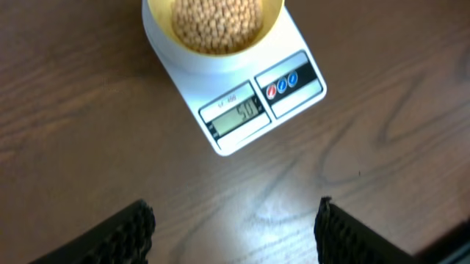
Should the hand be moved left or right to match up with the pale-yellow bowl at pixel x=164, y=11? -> I'd say left.
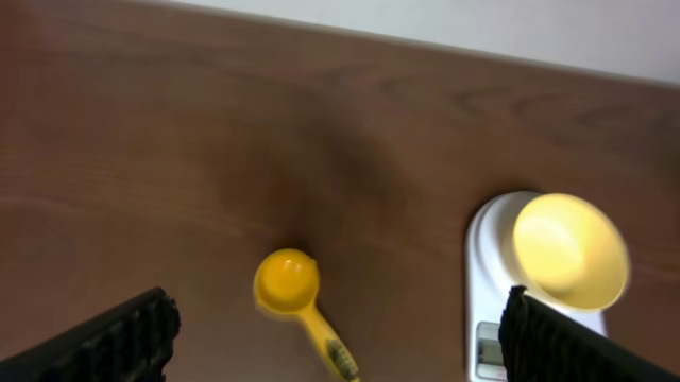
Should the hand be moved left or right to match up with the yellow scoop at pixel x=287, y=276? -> I'd say left.
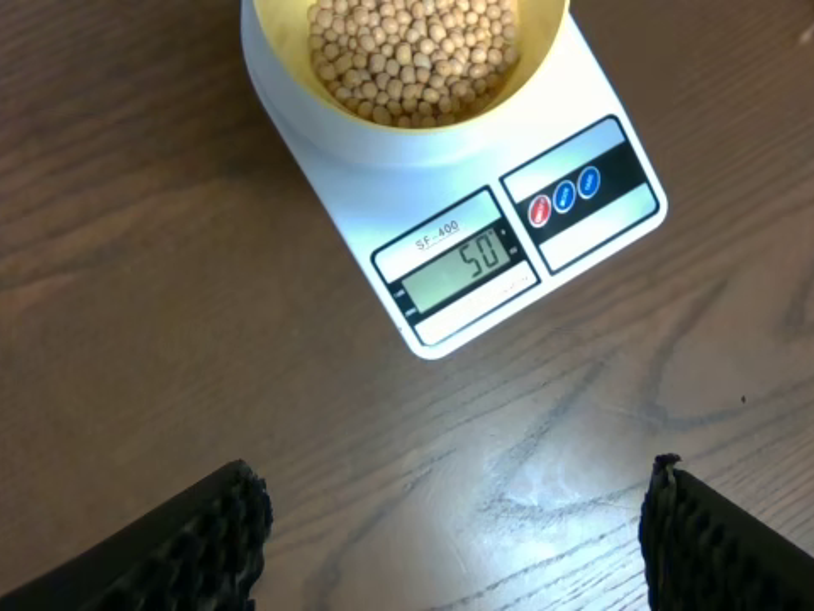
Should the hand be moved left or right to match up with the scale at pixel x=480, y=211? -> I'd say right.
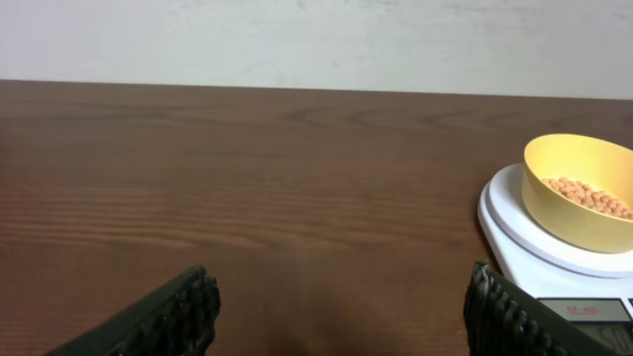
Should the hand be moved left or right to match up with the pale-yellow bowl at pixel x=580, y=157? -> I'd say right.
